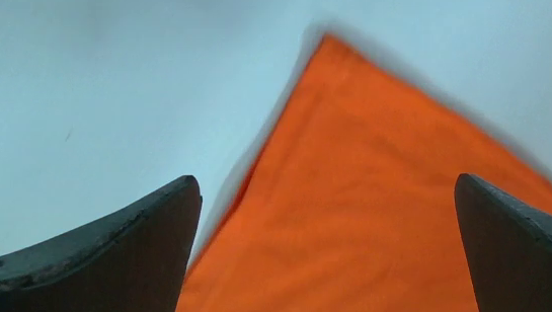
- Distance between the surface at <304, 180> and the surface at <28, 234> please
- 13 cm
- How far does the camera sit from the surface at <50, 284>?
- 8 cm
- Let me check the distance from the surface at <194, 166> to the surface at <50, 284>.
- 15 cm
- What's the camera depth reading for the surface at <304, 180>?
- 23 cm
- Relative to the camera, is the surface at <176, 189> farther off than the surface at <396, 177>?
- no
